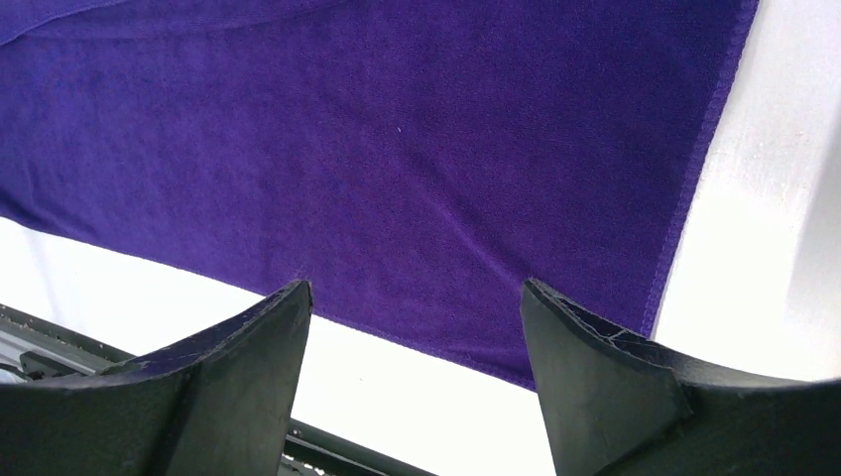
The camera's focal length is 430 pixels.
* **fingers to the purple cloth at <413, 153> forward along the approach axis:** 0.11 m.
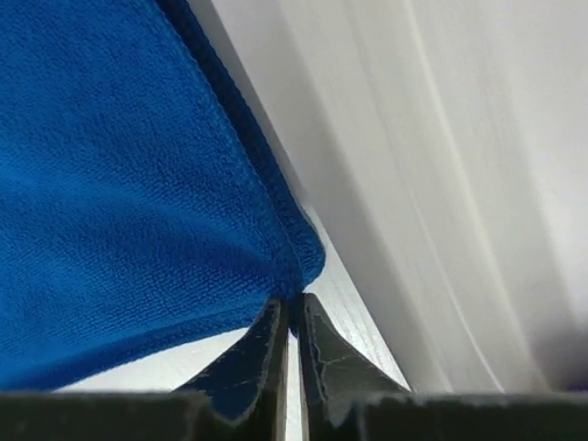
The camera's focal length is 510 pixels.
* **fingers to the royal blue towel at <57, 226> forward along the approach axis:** 0.04 m.
